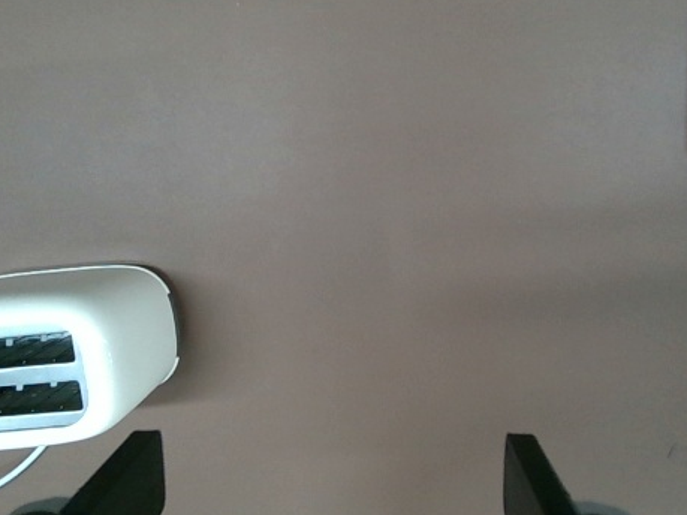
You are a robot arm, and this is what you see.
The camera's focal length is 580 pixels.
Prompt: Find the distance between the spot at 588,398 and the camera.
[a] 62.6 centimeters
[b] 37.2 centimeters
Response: [a]

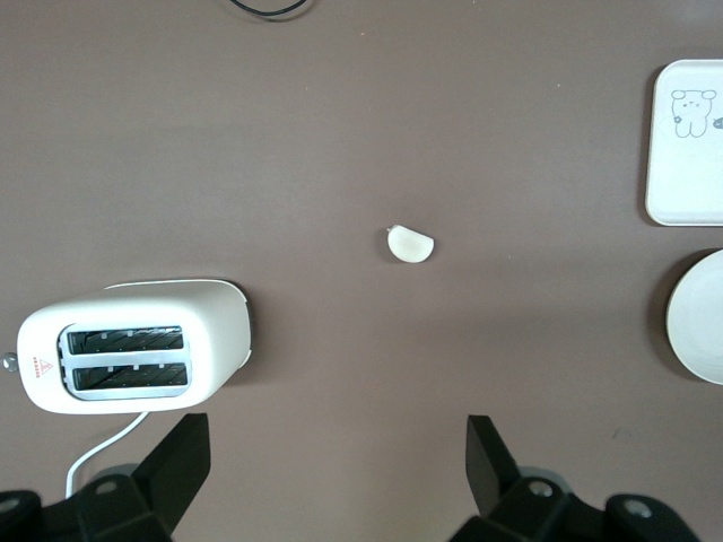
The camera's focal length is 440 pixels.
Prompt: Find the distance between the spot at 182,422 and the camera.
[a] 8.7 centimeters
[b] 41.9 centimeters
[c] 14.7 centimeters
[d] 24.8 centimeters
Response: [c]

